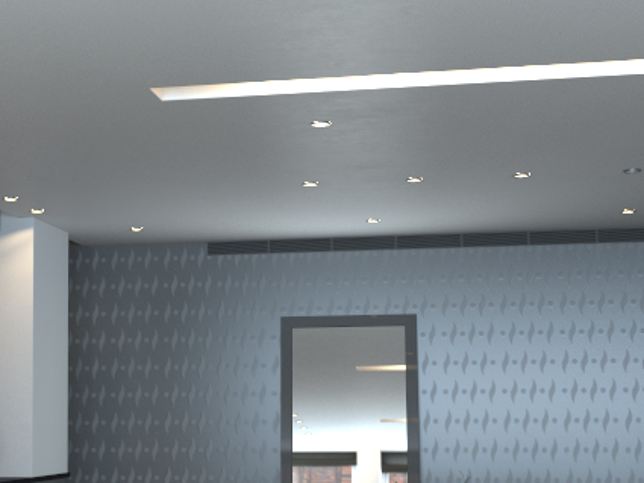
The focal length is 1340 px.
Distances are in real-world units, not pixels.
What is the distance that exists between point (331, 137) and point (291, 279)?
443cm

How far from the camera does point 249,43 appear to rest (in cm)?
582

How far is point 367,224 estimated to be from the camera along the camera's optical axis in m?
11.4

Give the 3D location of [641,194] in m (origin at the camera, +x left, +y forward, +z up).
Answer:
(-2.32, 10.10, 0.34)

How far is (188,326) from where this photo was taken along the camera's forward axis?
12173 millimetres

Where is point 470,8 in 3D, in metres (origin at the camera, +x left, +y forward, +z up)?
(-0.58, 5.43, 0.92)

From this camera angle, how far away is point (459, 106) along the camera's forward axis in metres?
7.13

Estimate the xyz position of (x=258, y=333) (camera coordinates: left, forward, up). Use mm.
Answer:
(576, 12091, -833)

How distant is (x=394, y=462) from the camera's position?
11.7m

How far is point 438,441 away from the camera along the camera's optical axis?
1179 centimetres

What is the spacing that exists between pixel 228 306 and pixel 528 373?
2698mm

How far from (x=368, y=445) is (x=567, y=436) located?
5.51 ft

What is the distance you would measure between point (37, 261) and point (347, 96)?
458cm

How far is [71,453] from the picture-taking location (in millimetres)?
12141

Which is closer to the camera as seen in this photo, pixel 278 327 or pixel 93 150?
pixel 93 150

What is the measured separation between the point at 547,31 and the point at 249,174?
3.49m

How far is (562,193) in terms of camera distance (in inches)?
392

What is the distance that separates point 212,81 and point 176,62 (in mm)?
375

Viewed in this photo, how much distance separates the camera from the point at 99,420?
1215 centimetres
